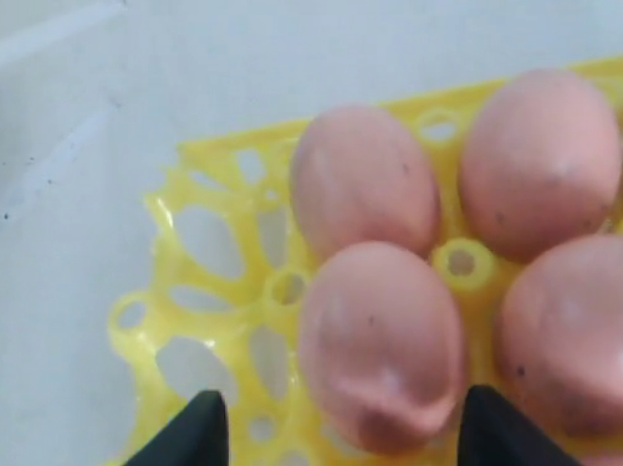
<question>Which has more distance from the camera: the bright yellow plastic egg tray or the brown egg at x=381, y=348?</question>
<answer>bright yellow plastic egg tray</answer>
<question>What's the minimum gripper opening that fits around the brown egg at x=381, y=348 in inches?</question>
<answer>1.5</answer>
